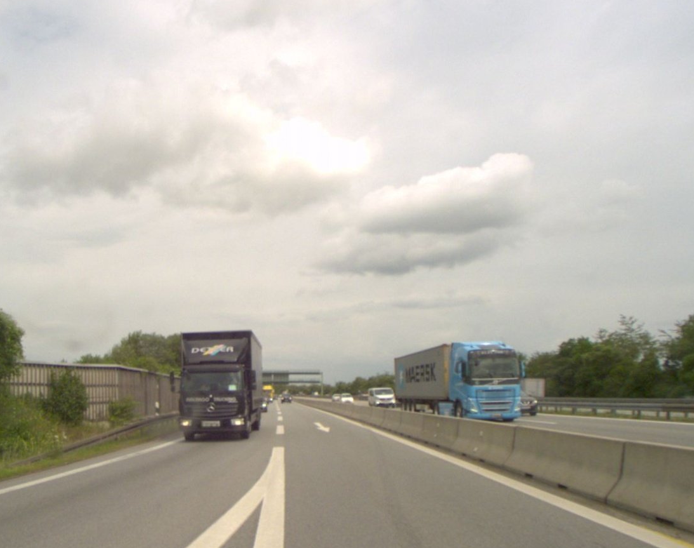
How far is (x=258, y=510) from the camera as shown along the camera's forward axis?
25.0 ft

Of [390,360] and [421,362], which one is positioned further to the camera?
[390,360]

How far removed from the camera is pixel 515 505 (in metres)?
8.33

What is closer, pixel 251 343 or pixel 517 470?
pixel 517 470

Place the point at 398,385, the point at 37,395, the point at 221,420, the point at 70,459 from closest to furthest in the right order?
the point at 70,459
the point at 221,420
the point at 37,395
the point at 398,385

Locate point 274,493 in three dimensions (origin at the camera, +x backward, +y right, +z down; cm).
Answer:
(-886, -118, 350)

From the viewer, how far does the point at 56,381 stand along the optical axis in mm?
20862

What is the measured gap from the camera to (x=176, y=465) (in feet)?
41.0

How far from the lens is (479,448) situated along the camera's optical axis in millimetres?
12959

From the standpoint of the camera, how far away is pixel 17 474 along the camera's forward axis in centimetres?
1041

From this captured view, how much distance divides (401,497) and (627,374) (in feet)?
276

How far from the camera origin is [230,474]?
36.5ft

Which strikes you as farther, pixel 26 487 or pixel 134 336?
pixel 134 336

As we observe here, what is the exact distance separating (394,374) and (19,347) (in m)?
30.4

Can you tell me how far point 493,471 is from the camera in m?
11.6

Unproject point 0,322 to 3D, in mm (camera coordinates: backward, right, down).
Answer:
(-15882, -10475, 1256)

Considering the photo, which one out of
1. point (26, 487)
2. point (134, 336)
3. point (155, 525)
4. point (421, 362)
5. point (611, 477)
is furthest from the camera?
point (134, 336)

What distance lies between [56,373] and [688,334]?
73.9 metres

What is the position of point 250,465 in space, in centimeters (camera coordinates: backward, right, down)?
(-1259, -224, 430)

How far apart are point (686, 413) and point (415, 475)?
1954 centimetres

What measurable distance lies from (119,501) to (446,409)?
2440 cm

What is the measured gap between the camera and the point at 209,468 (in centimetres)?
1209

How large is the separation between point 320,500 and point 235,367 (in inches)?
441
